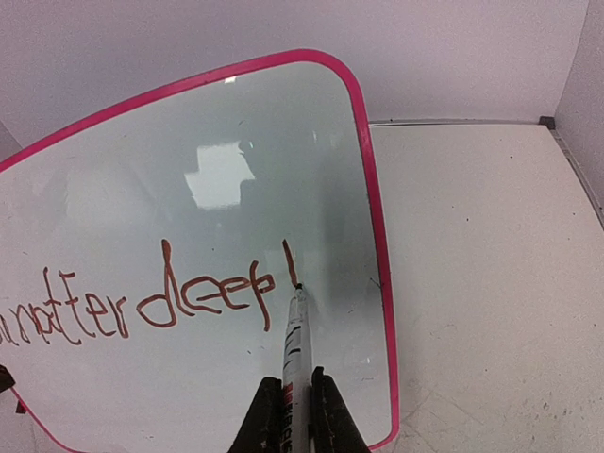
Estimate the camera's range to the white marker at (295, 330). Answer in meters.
0.123 meters

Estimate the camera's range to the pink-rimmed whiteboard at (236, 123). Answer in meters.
0.140 meters

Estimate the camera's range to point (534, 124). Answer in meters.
0.449 meters

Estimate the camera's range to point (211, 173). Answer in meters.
0.147 meters

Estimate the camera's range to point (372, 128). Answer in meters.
0.468 meters

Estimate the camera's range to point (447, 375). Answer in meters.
0.256 meters

